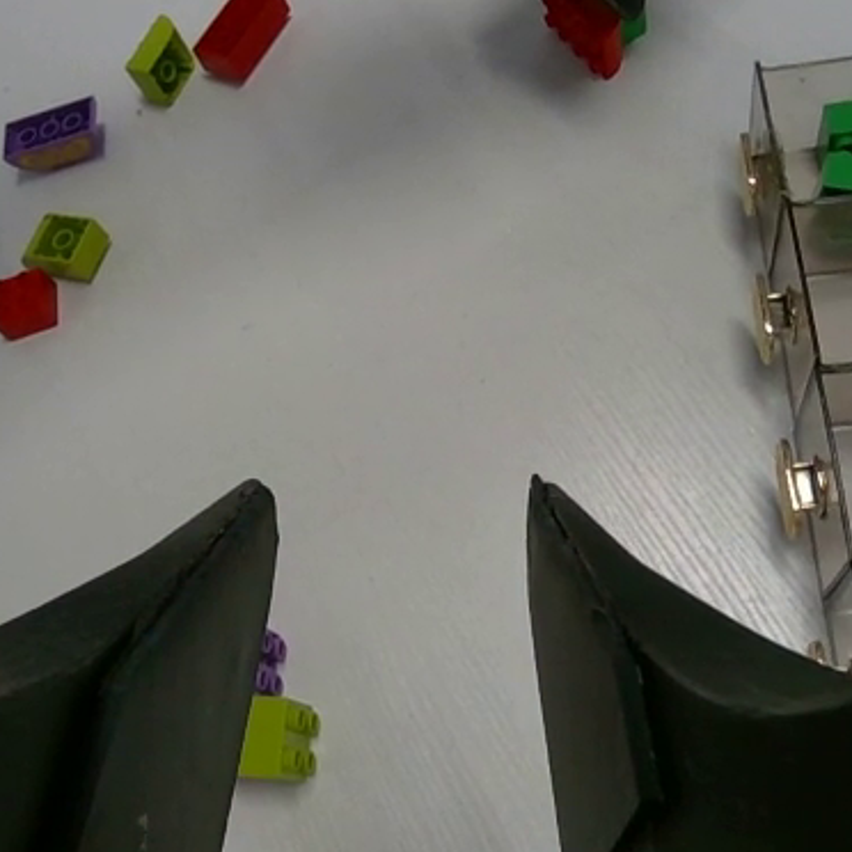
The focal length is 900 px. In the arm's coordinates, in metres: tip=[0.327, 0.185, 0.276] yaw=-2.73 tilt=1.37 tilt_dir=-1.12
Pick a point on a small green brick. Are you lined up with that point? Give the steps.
Small green brick: at (67, 246)
Spot straight below the gripper: (551, 724)
Error right in the image ≈ -0.269 m
Error up in the image ≈ 0.272 m
Image right, in the arm's axes = (cos(yaw), sin(yaw)) = (cos(-2.73), sin(-2.73)) = (-0.916, -0.400)
Image up, in the arm's axes = (-sin(yaw), cos(yaw)) = (0.400, -0.916)
Move = error right · image right + error up · image up = -0.269 · (-0.916, -0.400) + 0.272 · (0.400, -0.916) = (0.355, -0.142) m
Target = tip + move = (0.327, 0.185) + (0.355, -0.142) = (0.682, 0.043) m
Distance to move = √(0.355² + (-0.142)²) = 0.382 m
Lined up (within 0.02 m)? 0.382 ≥ 0.02, so no
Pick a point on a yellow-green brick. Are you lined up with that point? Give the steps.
Yellow-green brick: at (282, 727)
Spot straight below the gripper: (551, 724)
Error right in the image ≈ -0.109 m
Error up in the image ≈ -0.002 m
Image right, in the arm's axes = (cos(yaw), sin(yaw)) = (cos(-2.73), sin(-2.73)) = (-0.916, -0.400)
Image up, in the arm's axes = (-sin(yaw), cos(yaw)) = (0.400, -0.916)
Move = error right · image right + error up · image up = -0.109 · (-0.916, -0.400) + (-0.002) · (0.400, -0.916) = (0.099, 0.045) m
Target = tip + move = (0.327, 0.185) + (0.099, 0.045) = (0.426, 0.230) m
Distance to move = √(0.099² + 0.045²) = 0.109 m
Lined up (within 0.02 m)? 0.109 ≥ 0.02, so no
